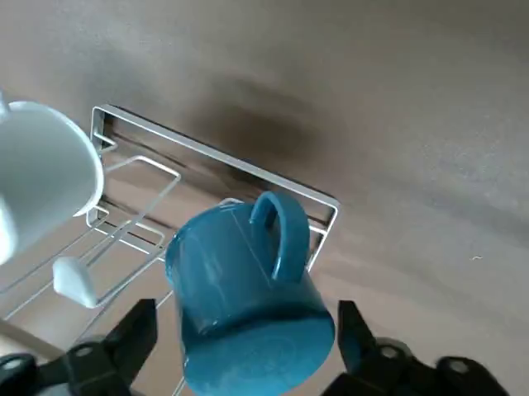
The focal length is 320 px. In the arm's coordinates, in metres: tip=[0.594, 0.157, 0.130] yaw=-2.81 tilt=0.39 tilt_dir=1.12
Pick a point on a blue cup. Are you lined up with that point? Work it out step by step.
Blue cup: at (248, 301)
Spot straight below the gripper: (249, 306)
Gap right in the picture ≈ 0.010 m
Gap up in the picture ≈ 0.025 m
Picture right, in the arm's axes = (cos(yaw), sin(yaw)) = (cos(-2.81), sin(-2.81)) = (-0.946, -0.326)
Picture up, in the arm's axes = (-sin(yaw), cos(yaw)) = (0.326, -0.946)
Move = gap right × picture right + gap up × picture up = 0.010 × (-0.946, -0.326) + 0.025 × (0.326, -0.946) = (-0.001, -0.027) m
Target = tip + move = (0.594, 0.157) + (-0.001, -0.027) = (0.593, 0.130) m
Distance to move = √((-0.001)² + (-0.027)²) = 0.027 m
Lined up (within 0.02 m)? 0.027 ≥ 0.02, so no
